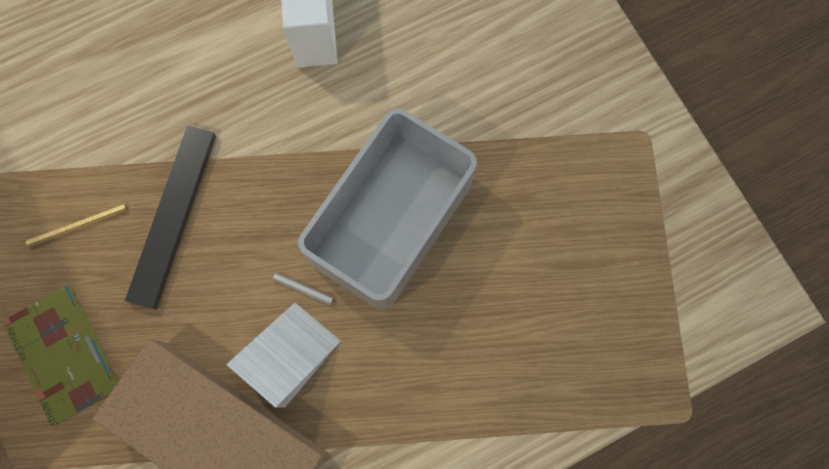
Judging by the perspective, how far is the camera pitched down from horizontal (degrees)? 77
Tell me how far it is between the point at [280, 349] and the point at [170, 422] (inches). 3.3
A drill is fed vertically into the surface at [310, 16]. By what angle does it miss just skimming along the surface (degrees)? 90
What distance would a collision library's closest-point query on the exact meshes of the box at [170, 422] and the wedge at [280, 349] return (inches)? 0.3
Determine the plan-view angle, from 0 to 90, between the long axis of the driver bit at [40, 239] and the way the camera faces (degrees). 68
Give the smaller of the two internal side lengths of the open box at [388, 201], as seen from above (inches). 2.6
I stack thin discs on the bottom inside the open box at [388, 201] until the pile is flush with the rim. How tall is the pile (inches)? 1.8
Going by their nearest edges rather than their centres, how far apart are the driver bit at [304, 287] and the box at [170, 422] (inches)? 3.1
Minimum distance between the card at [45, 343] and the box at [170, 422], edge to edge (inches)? 0.4
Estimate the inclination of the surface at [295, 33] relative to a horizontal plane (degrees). 90
